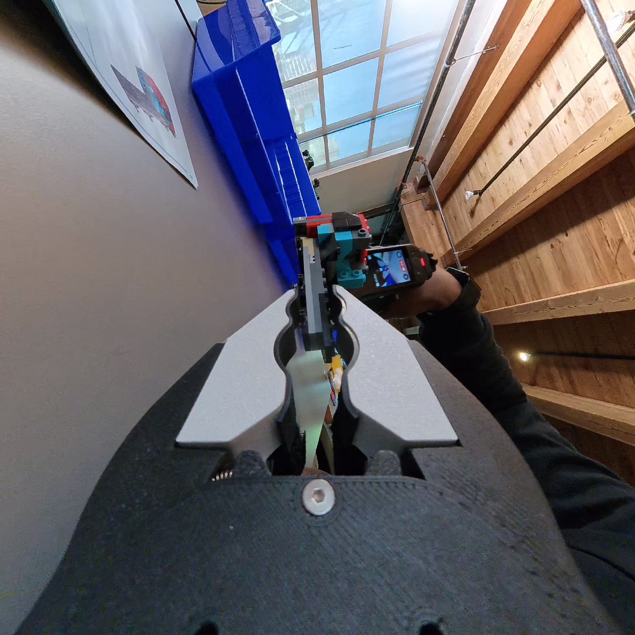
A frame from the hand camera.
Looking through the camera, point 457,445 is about 6 centimeters away.
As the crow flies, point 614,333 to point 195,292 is 384 centimeters.
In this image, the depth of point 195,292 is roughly 17 centimeters.
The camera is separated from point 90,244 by 10 centimeters.
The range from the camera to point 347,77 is 296 centimeters.
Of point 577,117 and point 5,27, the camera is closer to point 5,27.
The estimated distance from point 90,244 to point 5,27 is 7 centimeters.
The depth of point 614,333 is 259 centimeters.
